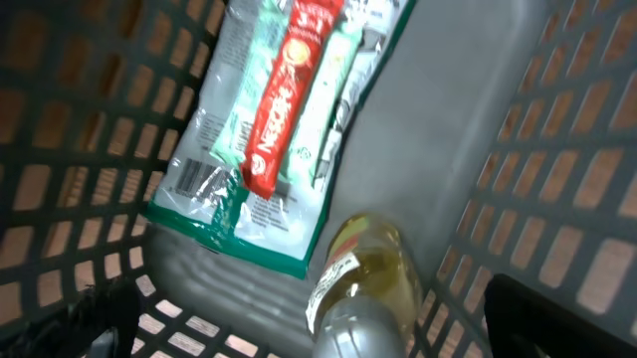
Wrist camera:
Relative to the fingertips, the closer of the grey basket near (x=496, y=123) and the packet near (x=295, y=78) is the packet.
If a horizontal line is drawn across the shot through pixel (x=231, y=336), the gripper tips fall above it.
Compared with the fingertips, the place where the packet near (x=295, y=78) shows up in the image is higher.
